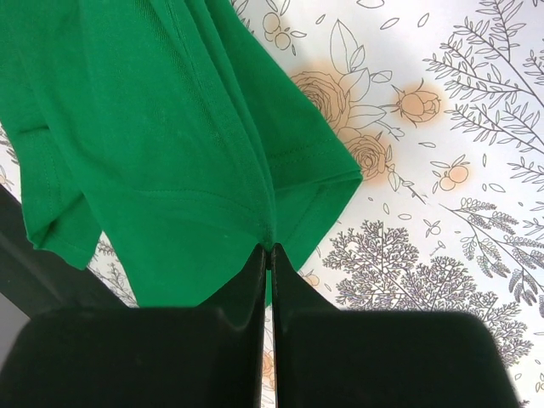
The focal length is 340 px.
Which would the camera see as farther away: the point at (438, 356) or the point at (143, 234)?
point at (143, 234)
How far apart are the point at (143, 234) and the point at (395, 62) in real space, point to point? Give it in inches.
7.6
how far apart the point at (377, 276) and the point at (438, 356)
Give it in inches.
8.0
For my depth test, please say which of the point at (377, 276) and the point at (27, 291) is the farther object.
point at (27, 291)
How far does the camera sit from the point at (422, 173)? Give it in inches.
7.4
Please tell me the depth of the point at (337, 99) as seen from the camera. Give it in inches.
7.1
